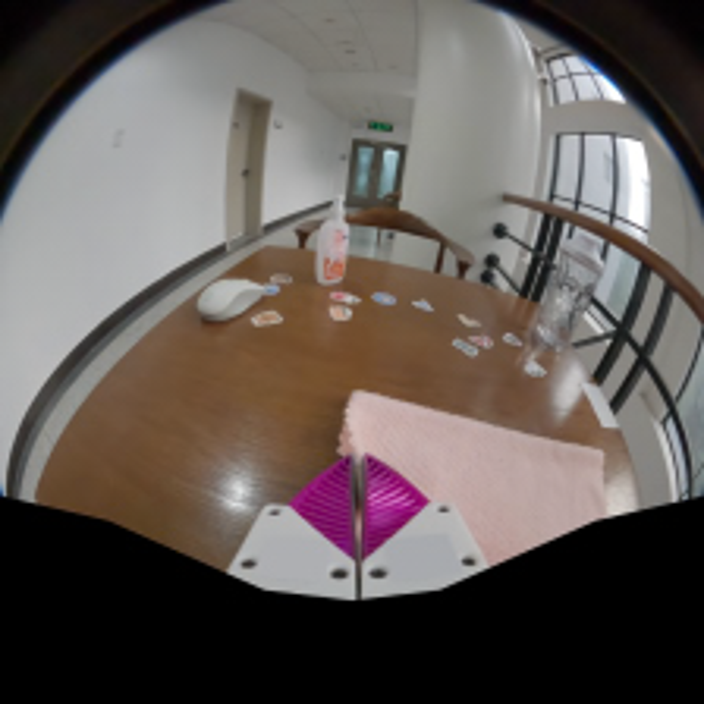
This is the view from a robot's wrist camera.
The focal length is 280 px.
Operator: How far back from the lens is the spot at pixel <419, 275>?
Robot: 58 cm
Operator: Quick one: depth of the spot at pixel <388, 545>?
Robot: 7 cm
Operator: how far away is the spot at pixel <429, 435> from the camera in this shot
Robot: 22 cm
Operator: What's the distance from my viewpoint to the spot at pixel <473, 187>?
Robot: 122 cm
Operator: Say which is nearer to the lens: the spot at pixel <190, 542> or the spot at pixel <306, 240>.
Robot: The spot at pixel <190, 542>
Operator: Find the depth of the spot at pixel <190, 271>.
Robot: 241 cm
